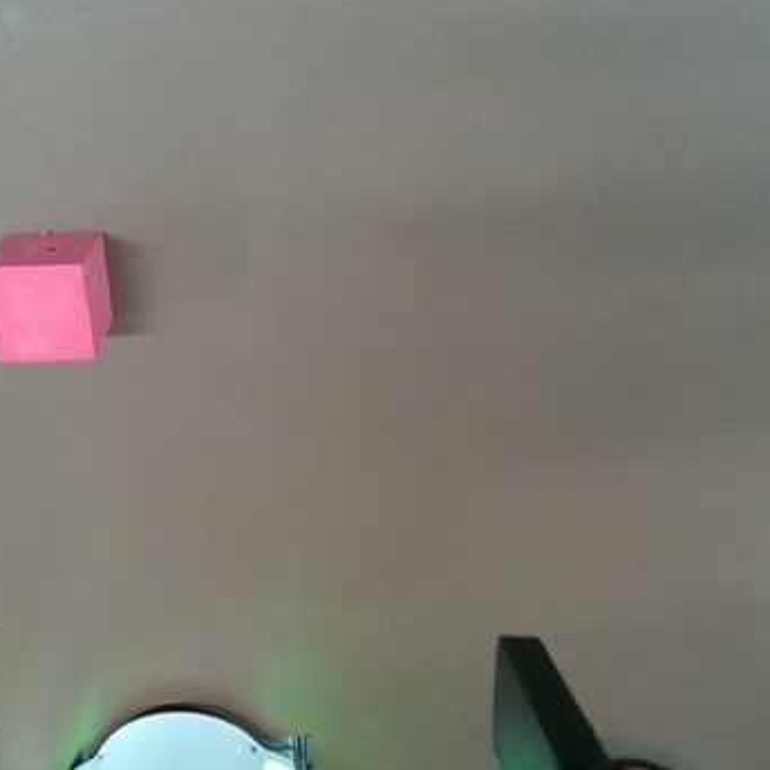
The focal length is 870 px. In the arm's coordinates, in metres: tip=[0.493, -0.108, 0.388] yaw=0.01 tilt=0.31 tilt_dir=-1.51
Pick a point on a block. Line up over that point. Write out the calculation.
Block: at (43, 278)
Where the gripper would land: (263, 207)
Error right in the image ≈ -0.123 m
Error up in the image ≈ -0.023 m
Image right, in the arm's axes = (cos(yaw), sin(yaw)) = (cos(0.01), sin(0.01)) = (1.000, 0.010)
Image up, in the arm's axes = (-sin(yaw), cos(yaw)) = (-0.010, 1.000)
Move = error right · image right + error up · image up = -0.123 · (1.000, 0.010) + (-0.023) · (-0.010, 1.000) = (-0.123, -0.024) m
New position = tip + move = (0.493, -0.108) + (-0.123, -0.024) = (0.370, -0.132) m
Length of the move = √((-0.123)² + (-0.024)²) = 0.125 m
Lined up to begin with (within 0.02 m)? 0.125 ≥ 0.02, so no
